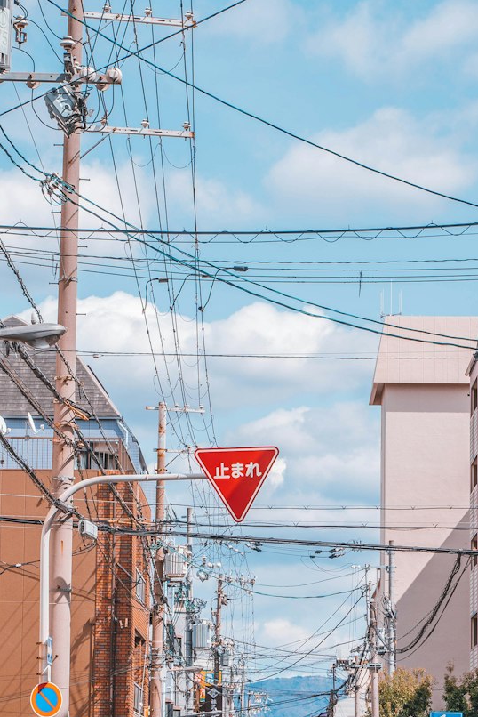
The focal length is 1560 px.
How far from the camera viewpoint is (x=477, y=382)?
217 ft

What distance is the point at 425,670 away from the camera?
78203 millimetres

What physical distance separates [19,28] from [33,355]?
4240cm

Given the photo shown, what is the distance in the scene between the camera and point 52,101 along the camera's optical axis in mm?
23037

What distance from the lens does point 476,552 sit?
3204 cm

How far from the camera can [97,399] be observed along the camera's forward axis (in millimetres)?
60024

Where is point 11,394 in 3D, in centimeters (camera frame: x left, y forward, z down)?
(861, 5929, 137)

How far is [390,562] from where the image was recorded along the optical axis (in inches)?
2488

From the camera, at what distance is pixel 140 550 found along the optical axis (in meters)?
48.5

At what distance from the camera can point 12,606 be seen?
43183 millimetres

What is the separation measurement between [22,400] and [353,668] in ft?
85.2

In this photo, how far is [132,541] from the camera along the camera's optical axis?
152 ft

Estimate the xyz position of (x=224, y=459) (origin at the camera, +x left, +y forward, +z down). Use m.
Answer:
(0.19, 20.65, 1.34)

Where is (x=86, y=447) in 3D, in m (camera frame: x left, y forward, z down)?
(2.53, 25.93, 1.49)
